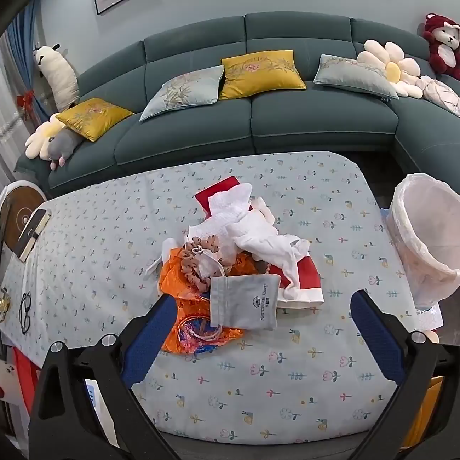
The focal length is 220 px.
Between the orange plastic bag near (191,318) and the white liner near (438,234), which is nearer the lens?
Closer: the orange plastic bag
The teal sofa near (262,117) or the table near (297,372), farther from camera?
It's the teal sofa.
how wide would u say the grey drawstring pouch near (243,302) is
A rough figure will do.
My estimate is 9 centimeters.
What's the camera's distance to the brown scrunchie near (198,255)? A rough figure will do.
The depth is 29 centimeters.
